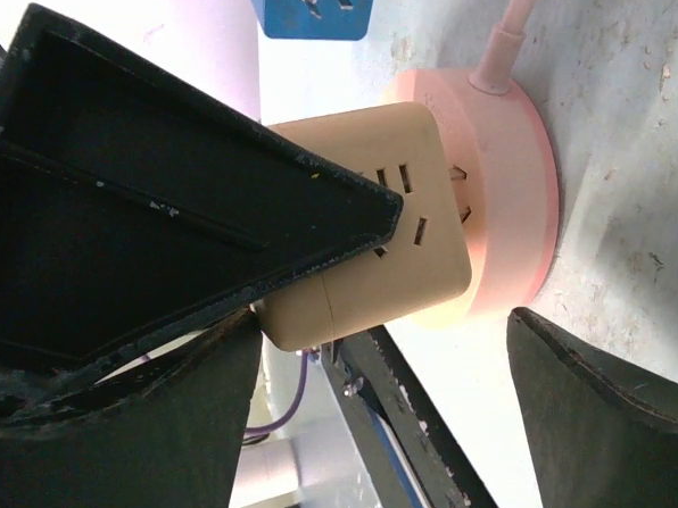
Input: Which is at less depth: pixel (431, 169) or pixel (34, 207)?
Output: Pixel (34, 207)
Input: How far away does pixel (473, 147) sit from the point where this was shot?
Output: Approximately 0.145 m
Input: For this image, determine the depth of pixel (303, 259).
Output: Approximately 0.108 m
